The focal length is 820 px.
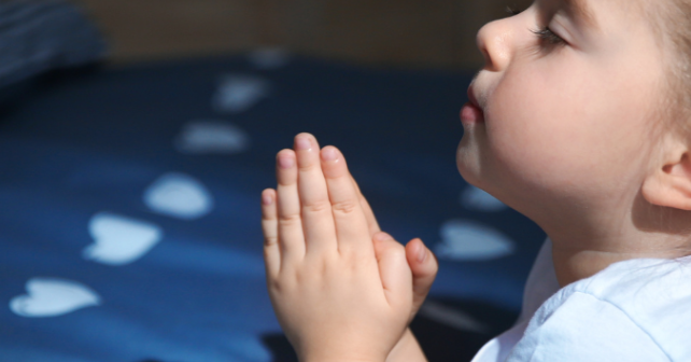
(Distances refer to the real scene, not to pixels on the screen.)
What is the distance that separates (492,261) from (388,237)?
30cm

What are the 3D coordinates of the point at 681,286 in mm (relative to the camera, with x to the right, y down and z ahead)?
(213, 66, 527)

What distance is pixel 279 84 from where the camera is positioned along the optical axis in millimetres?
1446

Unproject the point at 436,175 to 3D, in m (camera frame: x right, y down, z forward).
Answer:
(0.12, -0.01, 1.12)

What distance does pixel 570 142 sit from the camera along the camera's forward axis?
557 mm

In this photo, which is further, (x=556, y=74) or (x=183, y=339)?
(x=183, y=339)

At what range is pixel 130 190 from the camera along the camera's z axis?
105cm

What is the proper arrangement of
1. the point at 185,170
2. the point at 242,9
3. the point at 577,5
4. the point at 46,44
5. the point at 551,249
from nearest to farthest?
the point at 577,5 < the point at 551,249 < the point at 185,170 < the point at 46,44 < the point at 242,9

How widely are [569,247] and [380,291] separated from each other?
0.15m

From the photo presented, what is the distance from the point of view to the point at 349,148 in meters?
1.18

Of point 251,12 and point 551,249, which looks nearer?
point 551,249

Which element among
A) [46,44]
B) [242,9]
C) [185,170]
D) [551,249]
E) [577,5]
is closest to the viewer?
[577,5]

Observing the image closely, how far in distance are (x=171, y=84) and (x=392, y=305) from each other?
0.92m

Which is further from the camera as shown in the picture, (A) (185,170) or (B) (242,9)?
(B) (242,9)

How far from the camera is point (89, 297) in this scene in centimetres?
78

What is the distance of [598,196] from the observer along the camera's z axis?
573 mm

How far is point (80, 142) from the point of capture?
3.82 feet

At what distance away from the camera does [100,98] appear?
4.44ft

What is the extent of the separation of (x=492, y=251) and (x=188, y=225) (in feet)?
1.14

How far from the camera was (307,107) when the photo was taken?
1334mm

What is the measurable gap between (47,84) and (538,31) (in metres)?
1.10

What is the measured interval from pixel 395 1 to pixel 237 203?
214cm

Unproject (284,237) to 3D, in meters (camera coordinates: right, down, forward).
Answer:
(-0.05, 0.04, 0.63)
